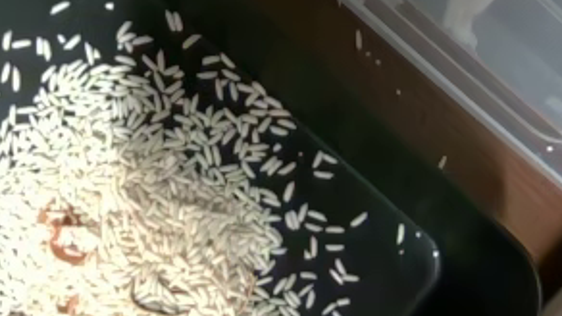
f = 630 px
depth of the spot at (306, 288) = 0.22 m
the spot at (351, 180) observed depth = 0.22 m
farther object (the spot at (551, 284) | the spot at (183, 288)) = The spot at (551, 284)
